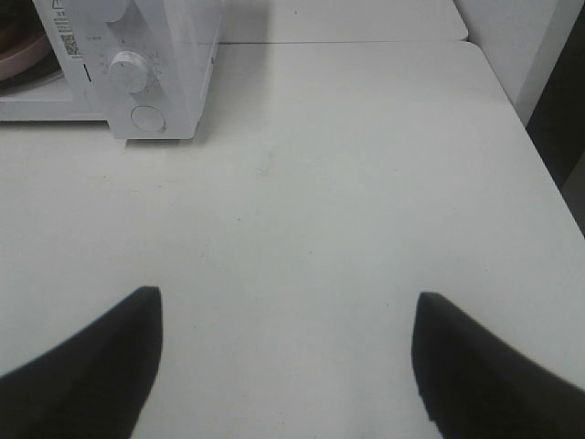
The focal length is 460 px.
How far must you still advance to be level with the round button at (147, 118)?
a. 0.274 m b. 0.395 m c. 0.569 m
b. 0.395 m
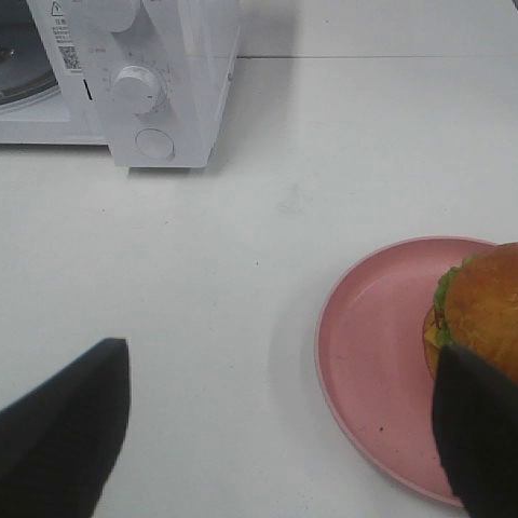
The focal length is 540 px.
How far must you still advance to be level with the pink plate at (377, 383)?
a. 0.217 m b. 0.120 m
a. 0.217 m
